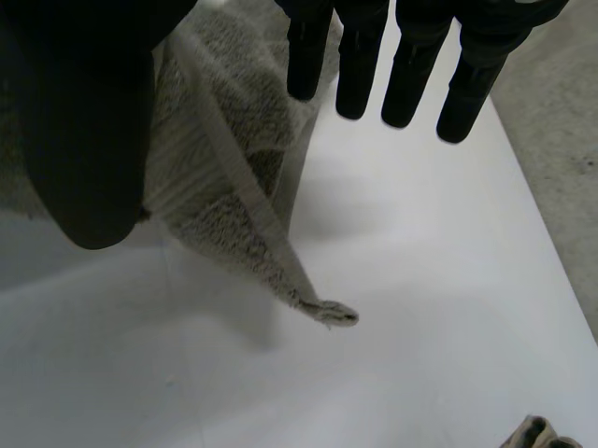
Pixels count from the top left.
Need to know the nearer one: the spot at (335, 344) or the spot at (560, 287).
The spot at (335, 344).
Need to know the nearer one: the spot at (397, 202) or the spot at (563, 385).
The spot at (397, 202).
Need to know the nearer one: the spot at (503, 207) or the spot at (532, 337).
The spot at (532, 337).
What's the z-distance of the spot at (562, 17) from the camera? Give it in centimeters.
49.4 cm.
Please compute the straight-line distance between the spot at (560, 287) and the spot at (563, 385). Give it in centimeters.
13.9 cm.
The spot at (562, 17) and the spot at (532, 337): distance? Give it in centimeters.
42.8 cm.
